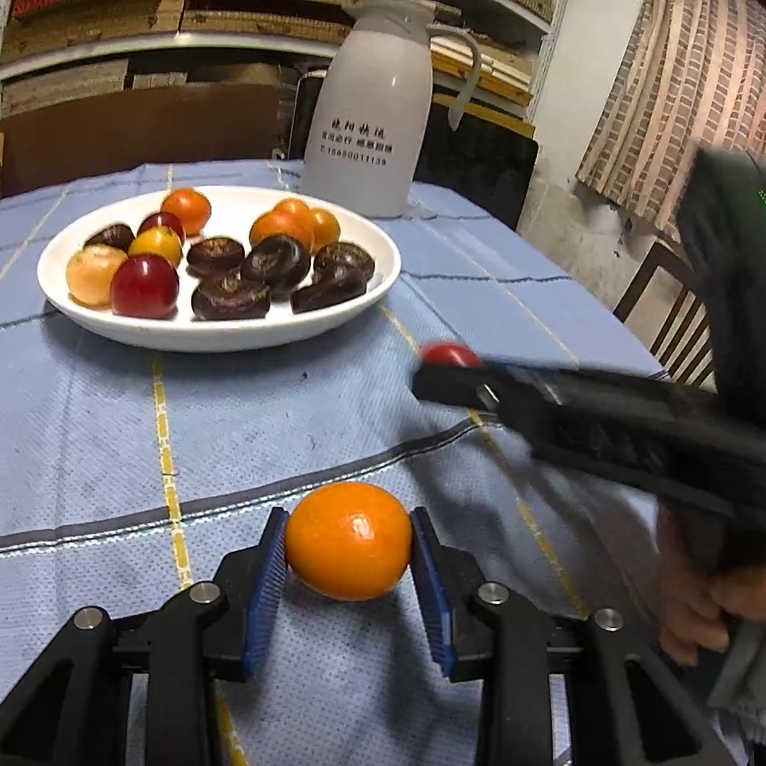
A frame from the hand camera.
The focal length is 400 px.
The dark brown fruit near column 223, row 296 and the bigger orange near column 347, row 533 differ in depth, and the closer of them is the bigger orange.
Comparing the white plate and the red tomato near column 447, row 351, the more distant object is the white plate.
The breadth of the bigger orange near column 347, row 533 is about 3 cm.
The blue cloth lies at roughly 9 cm from the camera.
